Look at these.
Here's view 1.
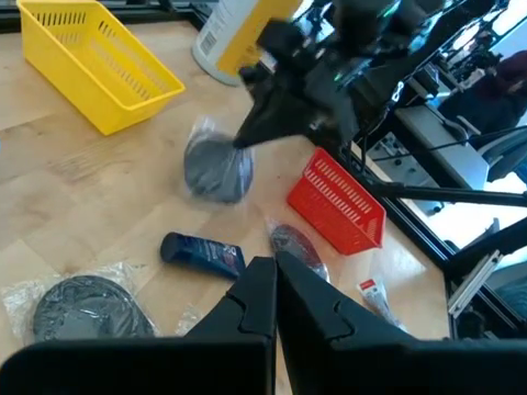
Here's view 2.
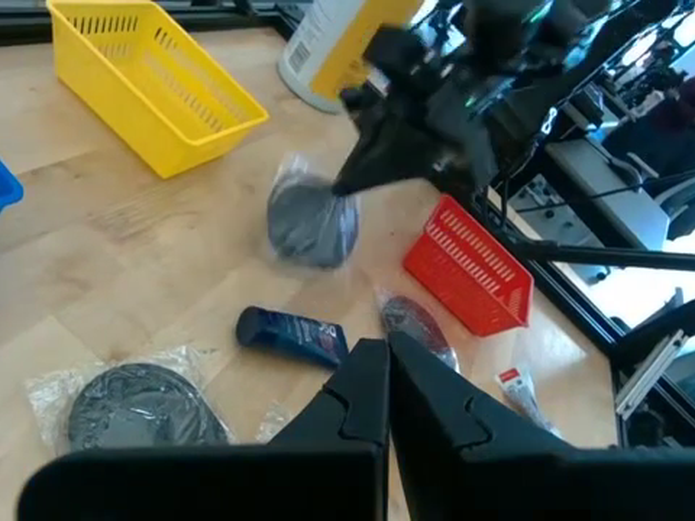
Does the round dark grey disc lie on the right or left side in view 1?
left

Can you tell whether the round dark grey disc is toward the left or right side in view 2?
left

